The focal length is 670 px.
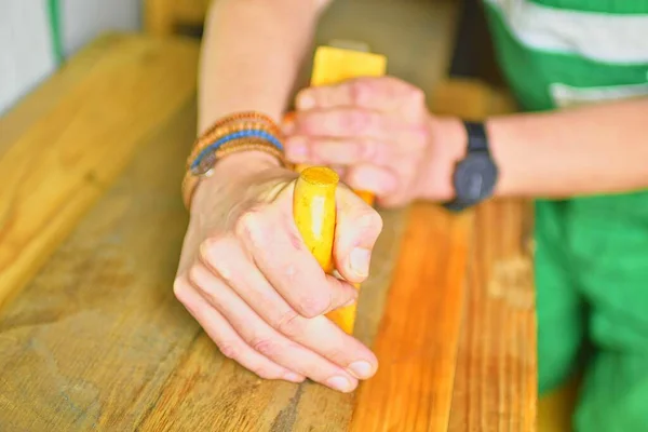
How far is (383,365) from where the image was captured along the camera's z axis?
559mm

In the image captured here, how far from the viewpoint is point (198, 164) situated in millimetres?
607

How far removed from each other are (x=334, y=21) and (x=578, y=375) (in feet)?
2.44

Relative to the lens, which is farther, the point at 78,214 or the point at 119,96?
the point at 119,96

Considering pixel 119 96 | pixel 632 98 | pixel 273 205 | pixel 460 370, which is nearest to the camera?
pixel 273 205

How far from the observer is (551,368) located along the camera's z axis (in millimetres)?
894

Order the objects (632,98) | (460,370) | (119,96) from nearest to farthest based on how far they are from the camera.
(460,370) → (632,98) → (119,96)

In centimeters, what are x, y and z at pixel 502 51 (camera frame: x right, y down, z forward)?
(23, -22, 88)

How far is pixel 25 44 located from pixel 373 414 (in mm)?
607

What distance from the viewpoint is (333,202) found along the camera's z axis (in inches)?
18.1

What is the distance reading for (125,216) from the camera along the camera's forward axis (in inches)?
26.6

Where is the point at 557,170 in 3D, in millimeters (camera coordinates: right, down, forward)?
(247, -49, 710)

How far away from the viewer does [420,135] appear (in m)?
0.68

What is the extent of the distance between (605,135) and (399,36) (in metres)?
0.52

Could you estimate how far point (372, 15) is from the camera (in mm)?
1261

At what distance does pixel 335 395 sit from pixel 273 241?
142mm

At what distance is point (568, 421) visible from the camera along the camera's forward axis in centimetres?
84

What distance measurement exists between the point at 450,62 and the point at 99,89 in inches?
28.1

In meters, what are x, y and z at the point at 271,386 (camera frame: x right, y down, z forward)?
(-0.04, 0.13, 0.52)

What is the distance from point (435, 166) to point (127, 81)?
1.47 ft

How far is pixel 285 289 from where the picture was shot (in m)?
0.46

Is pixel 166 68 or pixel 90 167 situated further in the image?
pixel 166 68

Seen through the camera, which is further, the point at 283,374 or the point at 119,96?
the point at 119,96
